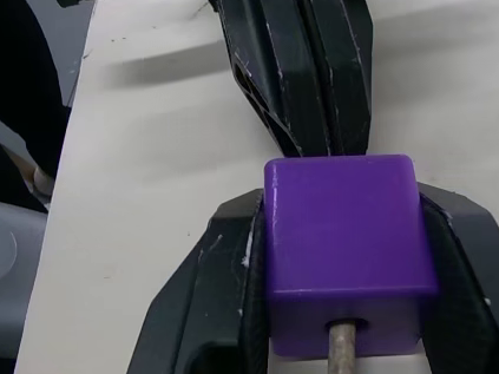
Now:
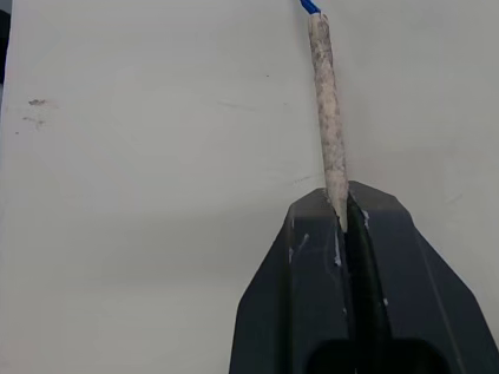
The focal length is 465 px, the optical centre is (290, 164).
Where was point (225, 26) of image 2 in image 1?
hidden
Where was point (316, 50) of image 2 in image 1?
hidden
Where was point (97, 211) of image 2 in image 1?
out of view
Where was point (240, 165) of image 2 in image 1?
out of view
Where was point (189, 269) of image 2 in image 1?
out of view
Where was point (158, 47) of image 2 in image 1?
hidden
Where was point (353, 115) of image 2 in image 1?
out of view
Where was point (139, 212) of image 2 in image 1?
out of view
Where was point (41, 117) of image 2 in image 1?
out of view
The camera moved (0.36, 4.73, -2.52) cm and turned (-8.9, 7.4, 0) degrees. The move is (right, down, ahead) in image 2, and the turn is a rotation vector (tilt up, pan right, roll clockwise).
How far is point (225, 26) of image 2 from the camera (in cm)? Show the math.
In image 1: hidden, so can't triangulate
Depth by eye ≈ 12.9 cm
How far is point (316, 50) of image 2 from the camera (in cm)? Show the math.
In image 1: hidden, so can't triangulate
Depth by eye ≈ 12.2 cm
